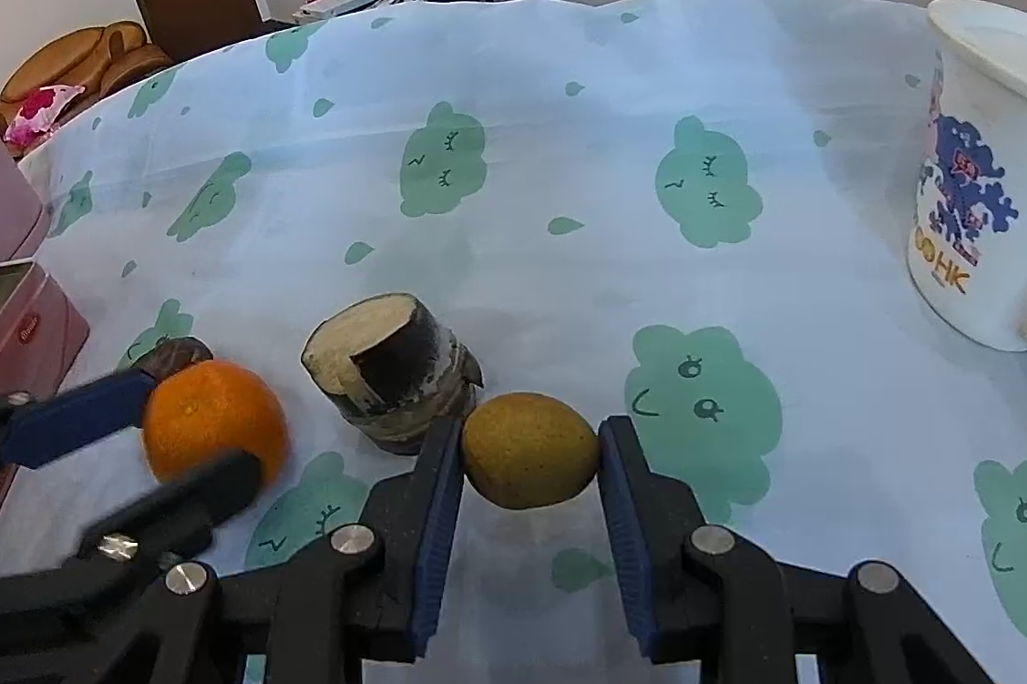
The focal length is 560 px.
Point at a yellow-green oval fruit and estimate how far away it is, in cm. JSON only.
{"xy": [531, 452], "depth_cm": 10.7}
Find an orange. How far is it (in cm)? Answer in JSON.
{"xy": [212, 407], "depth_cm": 13.6}
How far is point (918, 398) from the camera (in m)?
0.140
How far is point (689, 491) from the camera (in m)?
0.092
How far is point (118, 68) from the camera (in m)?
2.588
